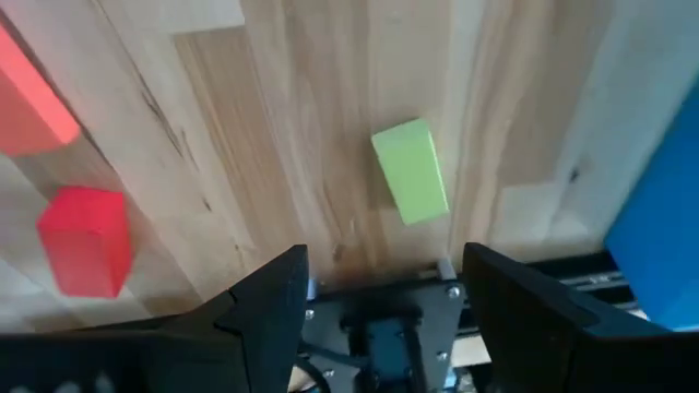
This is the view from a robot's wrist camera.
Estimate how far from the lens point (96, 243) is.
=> Roughly 18.2 centimeters.
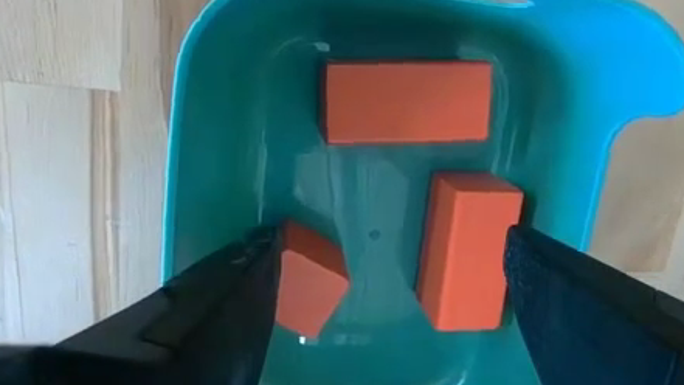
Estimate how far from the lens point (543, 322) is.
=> Roughly 9.0 centimeters.
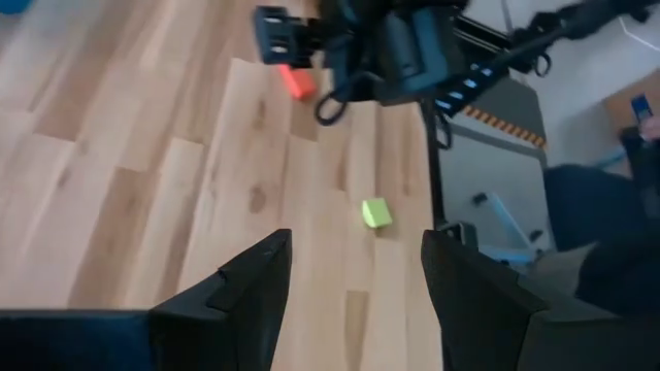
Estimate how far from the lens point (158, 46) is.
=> Roughly 42.0 centimeters.
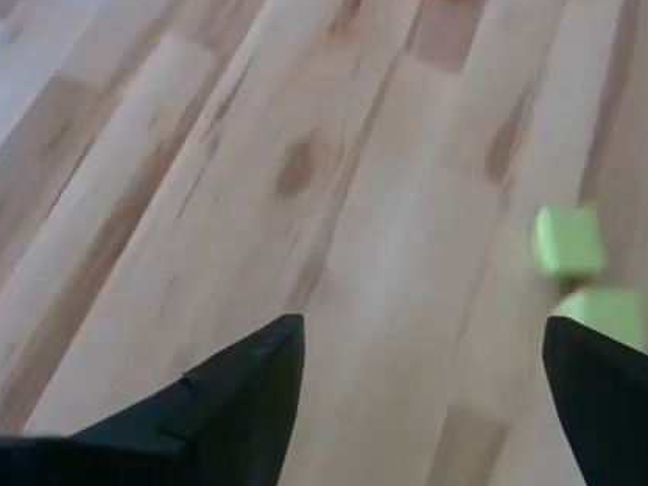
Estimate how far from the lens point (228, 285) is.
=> Roughly 26.3 centimeters.
